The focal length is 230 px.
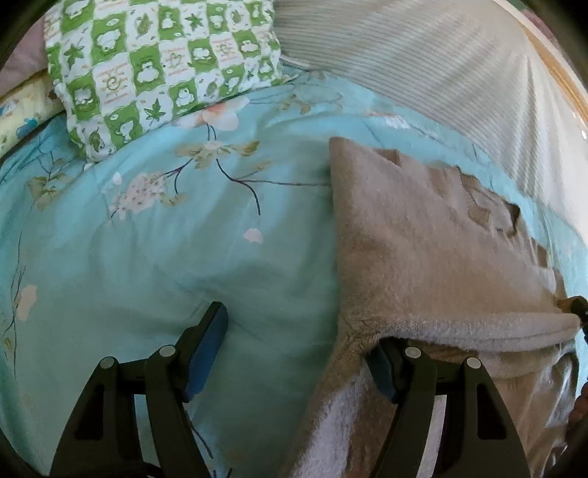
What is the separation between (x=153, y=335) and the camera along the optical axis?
96 millimetres

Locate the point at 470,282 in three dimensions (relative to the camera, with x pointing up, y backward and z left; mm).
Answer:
(-24, -120, -125)

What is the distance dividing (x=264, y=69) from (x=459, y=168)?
31.6 centimetres

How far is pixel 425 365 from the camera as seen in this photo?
6.4cm

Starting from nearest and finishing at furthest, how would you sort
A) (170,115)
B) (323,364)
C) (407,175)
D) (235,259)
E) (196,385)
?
(196,385)
(323,364)
(235,259)
(407,175)
(170,115)

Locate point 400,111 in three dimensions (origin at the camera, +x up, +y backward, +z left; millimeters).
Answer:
(235, -310, -193)

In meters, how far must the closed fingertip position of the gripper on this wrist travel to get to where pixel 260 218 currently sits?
0.062

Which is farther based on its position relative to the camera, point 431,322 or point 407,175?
point 407,175

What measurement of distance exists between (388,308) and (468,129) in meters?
0.457

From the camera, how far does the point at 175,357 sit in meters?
0.069

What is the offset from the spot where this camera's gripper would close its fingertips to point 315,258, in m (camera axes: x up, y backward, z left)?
(0.028, -0.010, -0.016)

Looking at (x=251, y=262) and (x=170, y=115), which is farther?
(x=170, y=115)

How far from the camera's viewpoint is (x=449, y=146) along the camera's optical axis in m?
0.275

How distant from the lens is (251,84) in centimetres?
26.3

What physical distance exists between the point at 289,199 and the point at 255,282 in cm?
7.2

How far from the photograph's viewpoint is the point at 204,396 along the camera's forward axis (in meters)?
0.086

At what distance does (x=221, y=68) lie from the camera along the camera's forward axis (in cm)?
20.6

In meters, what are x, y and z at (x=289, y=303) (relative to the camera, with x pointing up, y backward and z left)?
(-0.031, -0.122, 0.000)

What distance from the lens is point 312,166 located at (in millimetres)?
194

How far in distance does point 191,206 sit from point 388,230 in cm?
13.4

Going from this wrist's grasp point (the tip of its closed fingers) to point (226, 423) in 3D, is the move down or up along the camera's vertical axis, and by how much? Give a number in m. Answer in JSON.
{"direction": "down", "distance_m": 0.048}

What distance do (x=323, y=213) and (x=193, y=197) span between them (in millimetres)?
96

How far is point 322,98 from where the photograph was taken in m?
0.266

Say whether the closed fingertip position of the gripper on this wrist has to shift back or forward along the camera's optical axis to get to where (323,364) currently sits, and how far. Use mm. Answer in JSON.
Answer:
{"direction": "back", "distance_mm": 26}

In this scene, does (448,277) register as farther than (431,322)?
Yes

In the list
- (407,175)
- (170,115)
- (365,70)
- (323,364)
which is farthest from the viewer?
(365,70)

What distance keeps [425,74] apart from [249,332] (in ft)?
1.550
